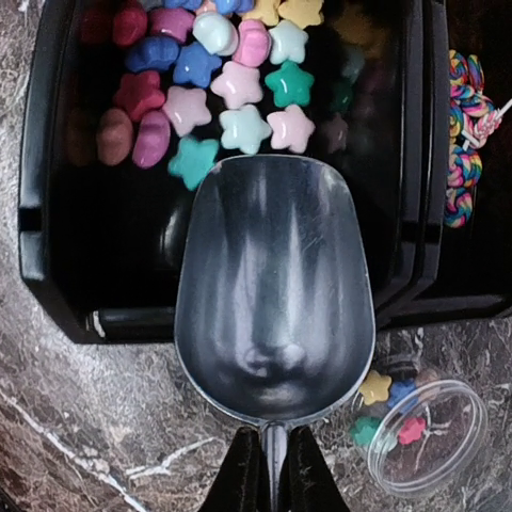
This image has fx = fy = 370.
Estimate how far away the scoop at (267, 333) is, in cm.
10.8
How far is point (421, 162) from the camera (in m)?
0.109
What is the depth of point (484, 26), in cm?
15.4
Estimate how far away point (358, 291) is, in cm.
11.0
